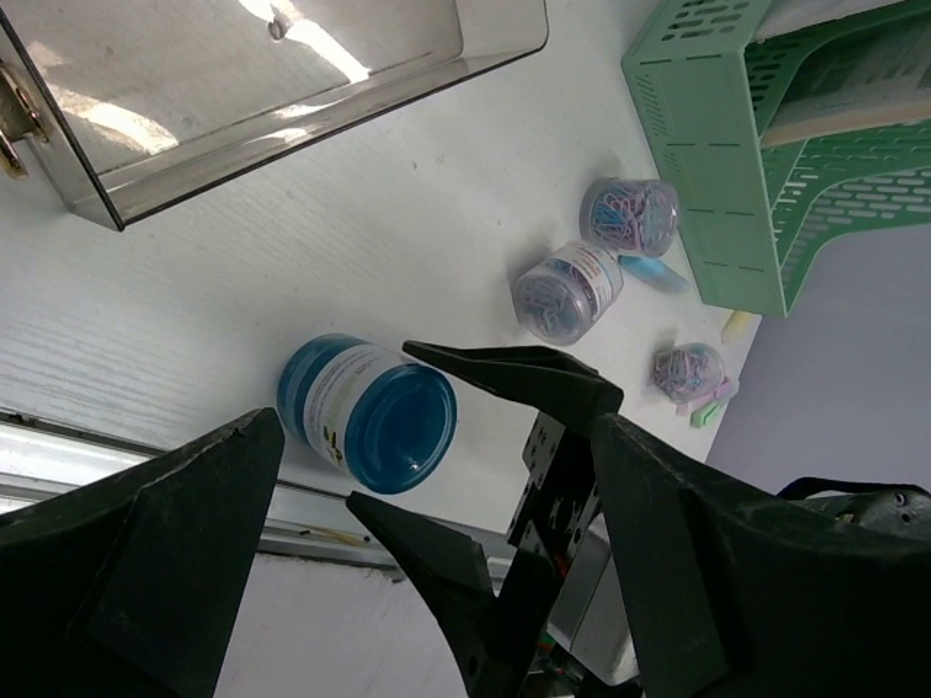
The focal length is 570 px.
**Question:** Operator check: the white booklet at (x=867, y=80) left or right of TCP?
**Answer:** Right.

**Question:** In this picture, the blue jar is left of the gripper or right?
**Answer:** Left.

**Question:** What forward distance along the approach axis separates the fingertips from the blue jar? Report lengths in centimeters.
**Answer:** Approx. 6.1 centimetres.

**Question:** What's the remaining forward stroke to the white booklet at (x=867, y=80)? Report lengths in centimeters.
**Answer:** Approx. 33.0 centimetres.

